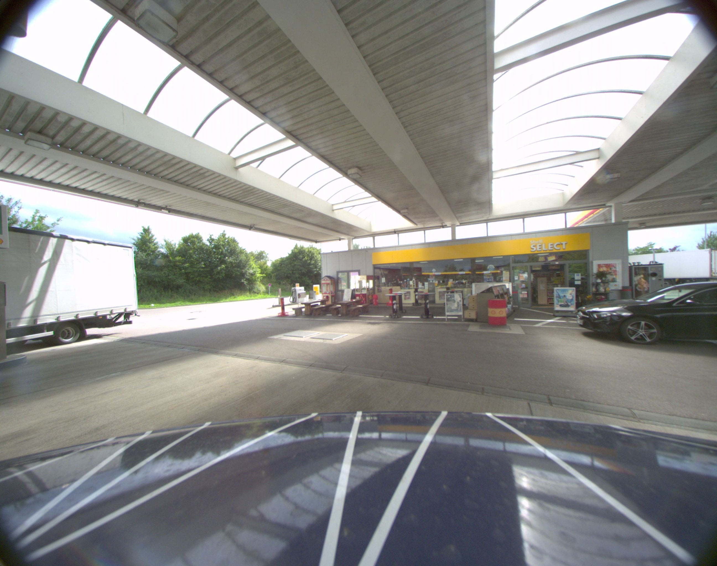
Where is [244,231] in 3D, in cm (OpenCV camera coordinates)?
(-655, -310, 1434)

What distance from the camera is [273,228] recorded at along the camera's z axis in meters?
14.5

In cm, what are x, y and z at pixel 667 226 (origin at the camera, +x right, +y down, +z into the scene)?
(2166, -415, 1772)

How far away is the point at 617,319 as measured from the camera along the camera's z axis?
614cm

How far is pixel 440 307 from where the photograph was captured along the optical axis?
14.9m

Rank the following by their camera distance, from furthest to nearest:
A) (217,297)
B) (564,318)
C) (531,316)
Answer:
(217,297) > (531,316) > (564,318)

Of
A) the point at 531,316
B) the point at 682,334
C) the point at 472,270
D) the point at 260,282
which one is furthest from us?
the point at 260,282

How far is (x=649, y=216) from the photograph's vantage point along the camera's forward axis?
567 inches

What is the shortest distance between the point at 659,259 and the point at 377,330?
1524 inches

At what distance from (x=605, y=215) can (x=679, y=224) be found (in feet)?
30.8

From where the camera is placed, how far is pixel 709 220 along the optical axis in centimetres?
1650

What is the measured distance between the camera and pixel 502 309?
8.56 metres

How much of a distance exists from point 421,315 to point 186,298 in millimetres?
26256

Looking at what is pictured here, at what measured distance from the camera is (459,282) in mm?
22309

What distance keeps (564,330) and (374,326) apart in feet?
21.5

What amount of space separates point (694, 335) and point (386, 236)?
13793 mm

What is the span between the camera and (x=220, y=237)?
31806 mm

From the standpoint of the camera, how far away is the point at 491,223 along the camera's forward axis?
14.3 m

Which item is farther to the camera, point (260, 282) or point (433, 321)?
point (260, 282)

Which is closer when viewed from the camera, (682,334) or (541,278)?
(682,334)

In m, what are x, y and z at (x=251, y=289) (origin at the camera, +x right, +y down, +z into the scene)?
(-14.89, 0.46, 34.63)

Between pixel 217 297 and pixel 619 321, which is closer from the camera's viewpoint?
pixel 619 321

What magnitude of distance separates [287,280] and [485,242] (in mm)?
32759
